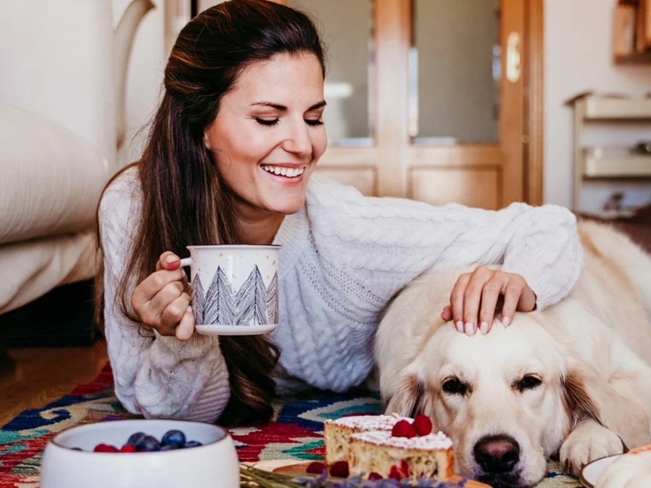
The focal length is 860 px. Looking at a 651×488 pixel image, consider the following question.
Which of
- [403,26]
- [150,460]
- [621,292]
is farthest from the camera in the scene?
[403,26]

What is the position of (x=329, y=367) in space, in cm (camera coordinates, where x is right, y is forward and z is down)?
(1, 189, 27)

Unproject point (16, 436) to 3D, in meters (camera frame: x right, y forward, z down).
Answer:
(-0.55, 1.55, 0.34)

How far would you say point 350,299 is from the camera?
1770 mm

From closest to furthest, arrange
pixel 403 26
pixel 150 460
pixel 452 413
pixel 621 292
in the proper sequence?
pixel 150 460 < pixel 452 413 < pixel 621 292 < pixel 403 26

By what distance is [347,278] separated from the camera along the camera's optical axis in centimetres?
175

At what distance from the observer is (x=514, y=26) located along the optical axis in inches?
234

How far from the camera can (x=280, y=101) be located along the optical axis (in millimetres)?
1455

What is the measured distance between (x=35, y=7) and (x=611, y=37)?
4416 millimetres

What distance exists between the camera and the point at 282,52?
1497 millimetres

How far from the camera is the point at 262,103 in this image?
1.45 metres

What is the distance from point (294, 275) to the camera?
1.76m

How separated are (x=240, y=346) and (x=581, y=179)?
460 cm

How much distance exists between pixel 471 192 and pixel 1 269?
14.8 feet

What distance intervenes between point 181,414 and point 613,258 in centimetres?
139

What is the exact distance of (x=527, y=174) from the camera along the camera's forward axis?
601 centimetres

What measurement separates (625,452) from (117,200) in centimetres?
97

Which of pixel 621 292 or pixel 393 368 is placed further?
pixel 621 292

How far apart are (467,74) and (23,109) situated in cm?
424

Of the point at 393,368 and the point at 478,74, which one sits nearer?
the point at 393,368

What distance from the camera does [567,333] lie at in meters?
1.57

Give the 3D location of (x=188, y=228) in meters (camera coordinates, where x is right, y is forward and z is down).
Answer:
(-0.24, 1.54, -0.03)

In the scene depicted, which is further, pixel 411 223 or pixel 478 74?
pixel 478 74
